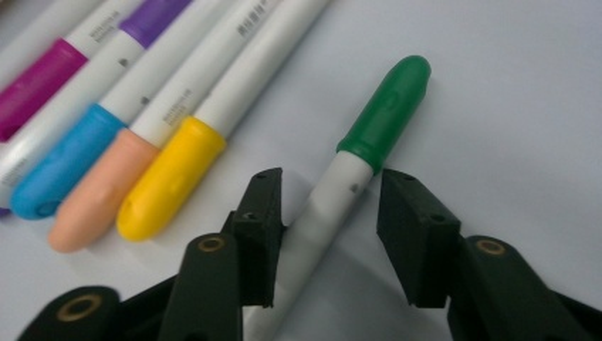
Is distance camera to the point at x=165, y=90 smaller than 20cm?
yes
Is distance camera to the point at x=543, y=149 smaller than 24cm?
yes
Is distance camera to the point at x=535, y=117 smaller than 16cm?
yes
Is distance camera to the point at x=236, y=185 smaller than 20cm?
yes
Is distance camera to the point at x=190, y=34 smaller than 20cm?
yes
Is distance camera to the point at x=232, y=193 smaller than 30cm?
yes
